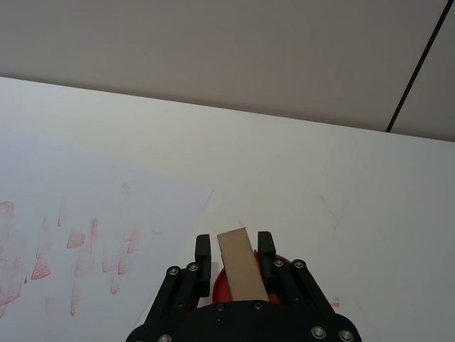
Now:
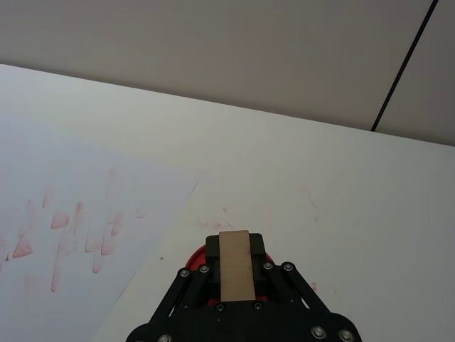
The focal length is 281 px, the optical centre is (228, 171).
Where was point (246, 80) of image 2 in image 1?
[255, 85]
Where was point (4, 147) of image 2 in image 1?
[17, 164]
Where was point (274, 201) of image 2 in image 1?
[291, 211]
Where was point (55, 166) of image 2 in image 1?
[68, 182]
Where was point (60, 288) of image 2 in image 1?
[80, 311]
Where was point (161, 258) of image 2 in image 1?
hidden
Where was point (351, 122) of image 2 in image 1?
[365, 123]
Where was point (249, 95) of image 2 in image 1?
[259, 100]
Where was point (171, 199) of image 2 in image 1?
[186, 212]
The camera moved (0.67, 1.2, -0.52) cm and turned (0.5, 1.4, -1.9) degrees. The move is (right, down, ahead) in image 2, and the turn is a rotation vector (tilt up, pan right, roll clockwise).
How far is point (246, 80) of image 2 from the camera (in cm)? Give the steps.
Match in image 1: (255, 85)
Lens distortion: small
Corrected for the turn = (255, 85) rotated by (-0.5, -1.4, 1.9) degrees = (251, 89)
Shift in y = 89 - 80 = 9 px, too small to triangulate
Depth by eye ≈ 36.0 cm
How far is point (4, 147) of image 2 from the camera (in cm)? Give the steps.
Match in image 1: (17, 164)
Lens distortion: small
Corrected for the turn = (17, 164) rotated by (-0.5, -1.4, 1.9) degrees = (6, 159)
Shift in y = 159 - 147 = 12 px
Pixels from centre = 159 - 171 = -12 px
Depth = (focal length · move down - pixels from centre · move ahead) / shift = (281 · 1.2 - (-12) · (-0.52)) / 12 = (337.2 - 6.24) / 12 = 330.96 / 12 = 27.6 cm
